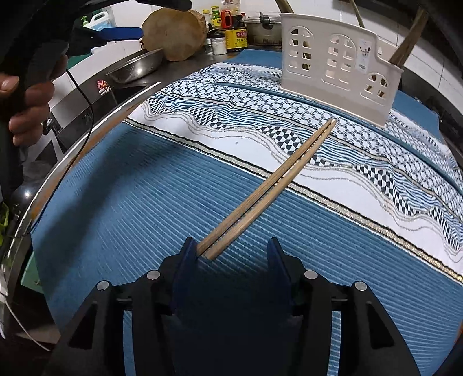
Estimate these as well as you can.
Question: The metal bowl at (129, 71) would end up on which side, left or right, if the picture were turned through 360°?
Answer: left

Question: If arms enter from the left and right edges of the photo and the nearer arm always does the grasp, should the left arm take the basket at (333, 64)?
Answer: no

